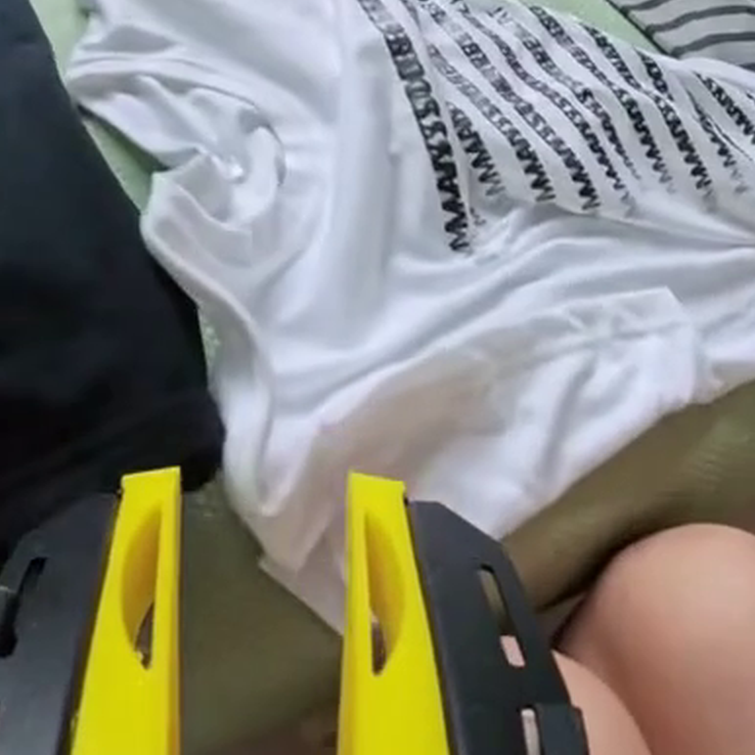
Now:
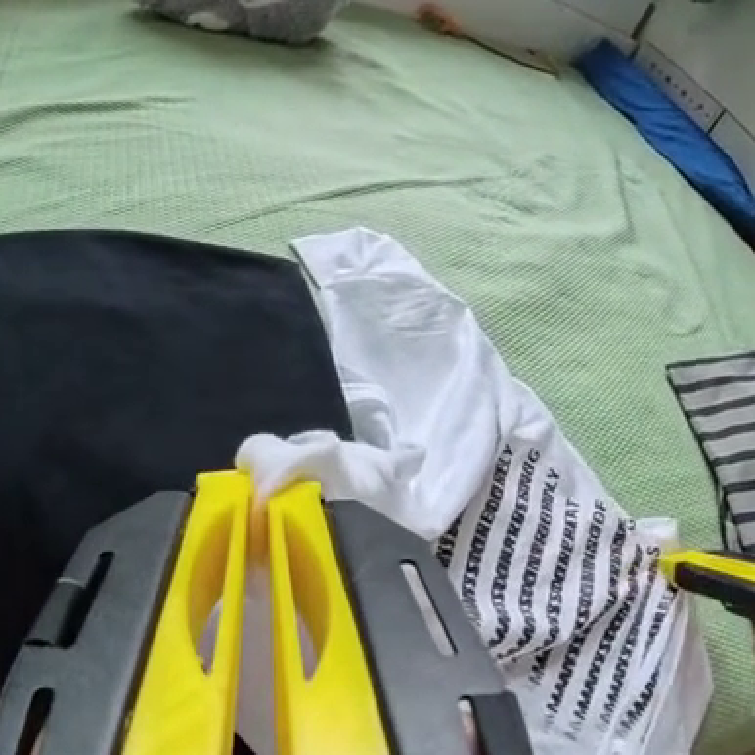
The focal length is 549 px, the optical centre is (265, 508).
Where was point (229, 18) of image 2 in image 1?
out of view
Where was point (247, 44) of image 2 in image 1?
out of view
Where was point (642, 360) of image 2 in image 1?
out of view
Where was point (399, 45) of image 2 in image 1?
out of view
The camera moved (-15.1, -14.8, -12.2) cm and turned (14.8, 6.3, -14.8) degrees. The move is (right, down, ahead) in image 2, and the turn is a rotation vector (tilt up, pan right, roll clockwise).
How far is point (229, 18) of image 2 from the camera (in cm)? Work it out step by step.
In image 1: out of view, so can't triangulate
Depth by eye ≈ 82.2 cm
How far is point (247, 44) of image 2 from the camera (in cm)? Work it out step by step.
In image 1: out of view, so can't triangulate
Depth by eye ≈ 84.6 cm
